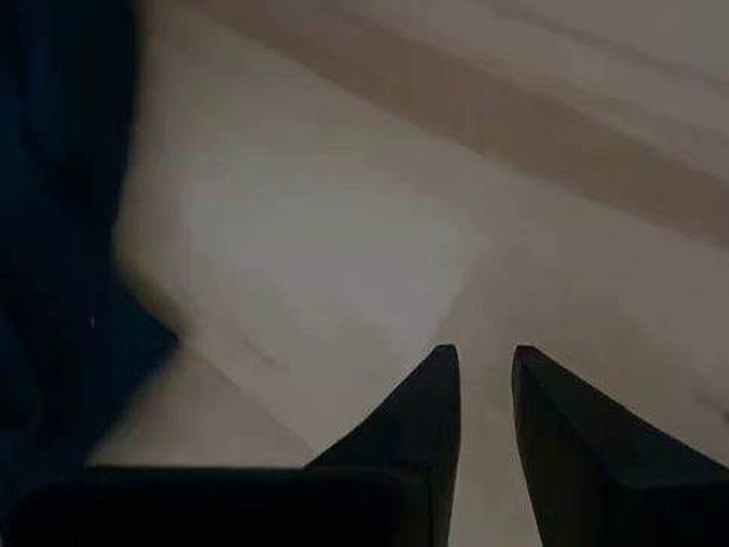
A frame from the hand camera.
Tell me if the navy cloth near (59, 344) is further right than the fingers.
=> no
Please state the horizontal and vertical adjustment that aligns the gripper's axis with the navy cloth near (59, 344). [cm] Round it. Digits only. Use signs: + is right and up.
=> -16, -4
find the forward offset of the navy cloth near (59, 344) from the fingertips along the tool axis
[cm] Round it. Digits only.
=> 8
